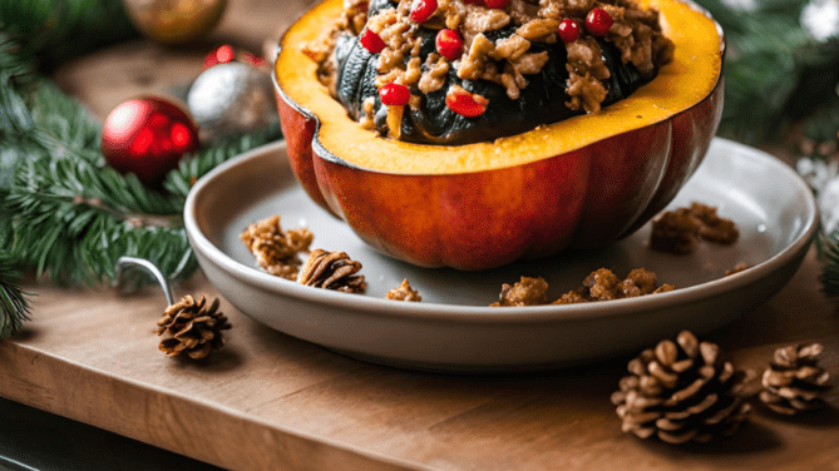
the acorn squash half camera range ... 55.5 cm
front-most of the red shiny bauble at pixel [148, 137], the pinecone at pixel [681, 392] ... the pinecone
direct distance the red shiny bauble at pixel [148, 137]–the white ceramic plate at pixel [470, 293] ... 17.1 cm
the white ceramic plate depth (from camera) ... 58.5 cm
